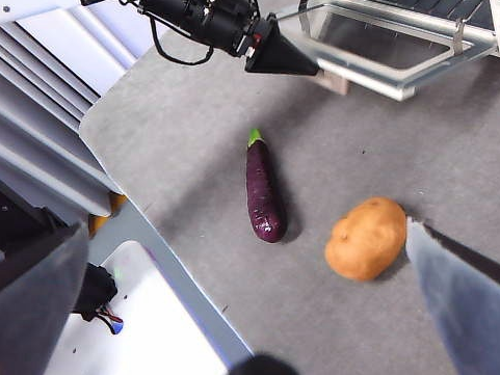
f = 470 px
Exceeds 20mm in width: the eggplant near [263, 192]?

Yep.

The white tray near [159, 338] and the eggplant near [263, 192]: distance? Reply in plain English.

The white tray near [159, 338] and the eggplant near [263, 192] are 212mm apart.

